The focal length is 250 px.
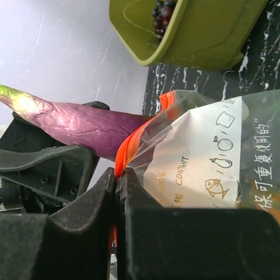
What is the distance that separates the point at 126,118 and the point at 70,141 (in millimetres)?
46

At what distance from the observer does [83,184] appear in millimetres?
228

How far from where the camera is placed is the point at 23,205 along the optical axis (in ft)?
0.996

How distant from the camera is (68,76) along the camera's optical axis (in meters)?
0.727

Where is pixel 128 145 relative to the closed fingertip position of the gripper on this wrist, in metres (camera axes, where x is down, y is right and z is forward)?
(-0.016, 0.006, 0.004)

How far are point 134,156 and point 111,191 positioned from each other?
3.9 cm

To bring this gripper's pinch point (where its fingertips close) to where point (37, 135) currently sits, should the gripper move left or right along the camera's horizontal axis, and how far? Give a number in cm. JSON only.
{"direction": "left", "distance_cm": 8.9}

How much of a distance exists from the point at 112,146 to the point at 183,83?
0.463m

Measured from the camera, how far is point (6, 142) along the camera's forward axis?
246mm

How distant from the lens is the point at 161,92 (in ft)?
2.305

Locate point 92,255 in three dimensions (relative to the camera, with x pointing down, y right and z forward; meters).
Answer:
(0.030, -0.012, 0.064)

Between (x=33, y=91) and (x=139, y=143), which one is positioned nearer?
(x=139, y=143)

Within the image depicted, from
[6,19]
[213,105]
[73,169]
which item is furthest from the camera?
[6,19]

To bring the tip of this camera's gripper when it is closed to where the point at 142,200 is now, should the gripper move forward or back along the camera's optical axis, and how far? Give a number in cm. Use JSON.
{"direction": "back", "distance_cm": 5.6}

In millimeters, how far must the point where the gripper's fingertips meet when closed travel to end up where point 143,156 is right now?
19

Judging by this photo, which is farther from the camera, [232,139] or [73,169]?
[73,169]

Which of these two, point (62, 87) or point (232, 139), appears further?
point (62, 87)

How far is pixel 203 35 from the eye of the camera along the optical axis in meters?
0.384

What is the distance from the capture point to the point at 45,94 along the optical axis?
2.330 feet

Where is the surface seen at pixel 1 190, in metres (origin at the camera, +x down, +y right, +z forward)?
(0.060, -0.164, 0.292)

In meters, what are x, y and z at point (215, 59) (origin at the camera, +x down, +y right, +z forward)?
(-0.136, 0.127, 0.432)

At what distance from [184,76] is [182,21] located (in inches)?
10.16

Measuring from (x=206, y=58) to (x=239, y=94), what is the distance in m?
0.091

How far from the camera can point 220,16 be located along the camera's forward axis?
0.374 metres

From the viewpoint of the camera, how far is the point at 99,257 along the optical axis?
78mm

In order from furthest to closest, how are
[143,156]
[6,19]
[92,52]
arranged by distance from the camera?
1. [92,52]
2. [6,19]
3. [143,156]

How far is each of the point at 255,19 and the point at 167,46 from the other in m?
0.158
